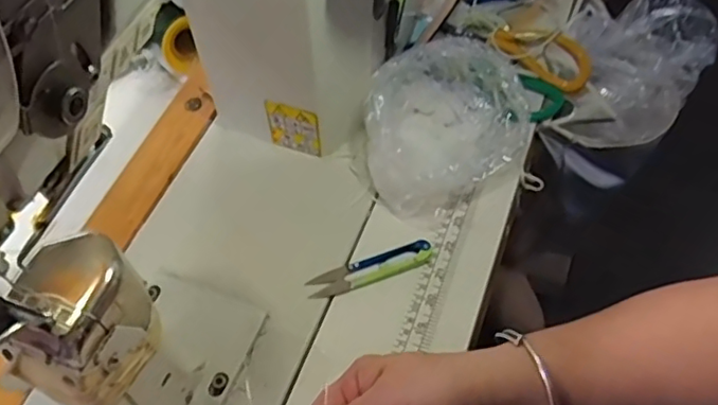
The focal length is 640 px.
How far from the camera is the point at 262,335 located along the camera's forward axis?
0.489m

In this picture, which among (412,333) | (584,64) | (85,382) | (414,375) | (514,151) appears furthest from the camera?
(584,64)

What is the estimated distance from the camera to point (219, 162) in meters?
0.582

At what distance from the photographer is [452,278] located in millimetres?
506

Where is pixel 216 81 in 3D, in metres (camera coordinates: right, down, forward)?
(-0.123, -0.105, 0.550)

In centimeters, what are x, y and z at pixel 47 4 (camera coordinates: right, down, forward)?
(-10.0, -6.3, 20.3)

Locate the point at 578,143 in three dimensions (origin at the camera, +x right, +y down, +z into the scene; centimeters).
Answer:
(20.6, -5.5, 59.5)

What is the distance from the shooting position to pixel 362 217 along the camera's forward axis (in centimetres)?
55.8

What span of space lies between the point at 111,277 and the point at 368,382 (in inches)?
6.15

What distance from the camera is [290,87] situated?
0.514m

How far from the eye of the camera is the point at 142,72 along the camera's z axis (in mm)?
699

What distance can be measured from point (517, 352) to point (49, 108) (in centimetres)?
28.8

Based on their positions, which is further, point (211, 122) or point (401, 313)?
point (211, 122)

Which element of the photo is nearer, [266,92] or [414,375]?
[414,375]

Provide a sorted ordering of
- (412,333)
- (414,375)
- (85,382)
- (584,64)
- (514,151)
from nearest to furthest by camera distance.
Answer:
(85,382) < (414,375) < (412,333) < (514,151) < (584,64)

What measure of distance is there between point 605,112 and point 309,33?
289 millimetres

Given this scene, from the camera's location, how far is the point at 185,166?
1.885 ft

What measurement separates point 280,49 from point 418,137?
5.70 inches

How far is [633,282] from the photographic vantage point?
1.783 m

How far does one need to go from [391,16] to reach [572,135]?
0.199 meters

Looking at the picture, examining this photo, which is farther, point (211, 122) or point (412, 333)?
point (211, 122)

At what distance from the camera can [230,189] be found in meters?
0.574

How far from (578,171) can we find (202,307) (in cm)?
38.2
